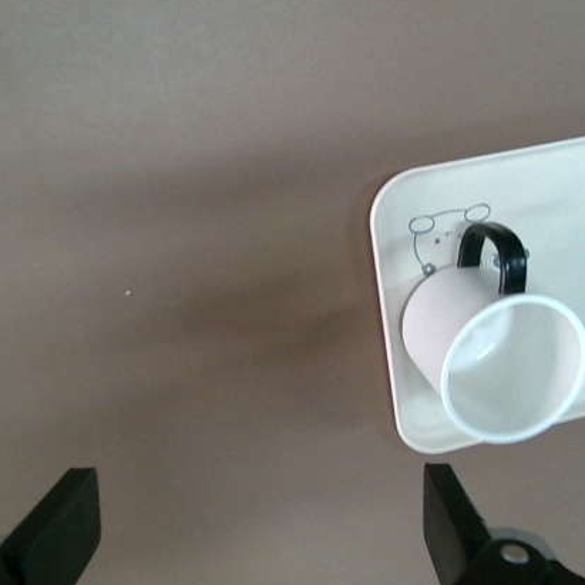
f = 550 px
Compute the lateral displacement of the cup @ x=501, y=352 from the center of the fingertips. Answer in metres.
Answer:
right by 0.162 metres
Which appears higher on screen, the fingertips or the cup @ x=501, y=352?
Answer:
the cup @ x=501, y=352
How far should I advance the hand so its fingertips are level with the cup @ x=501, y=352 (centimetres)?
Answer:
24.8 centimetres
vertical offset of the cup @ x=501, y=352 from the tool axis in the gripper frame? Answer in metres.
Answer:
down by 0.022 metres
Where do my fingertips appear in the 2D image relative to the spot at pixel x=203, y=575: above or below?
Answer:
above
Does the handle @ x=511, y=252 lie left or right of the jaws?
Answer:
right
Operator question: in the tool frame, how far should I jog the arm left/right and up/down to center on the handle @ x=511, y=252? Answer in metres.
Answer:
right by 0.133 metres, up by 0.058 metres
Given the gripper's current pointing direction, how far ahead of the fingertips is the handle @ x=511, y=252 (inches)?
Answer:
6.3 inches
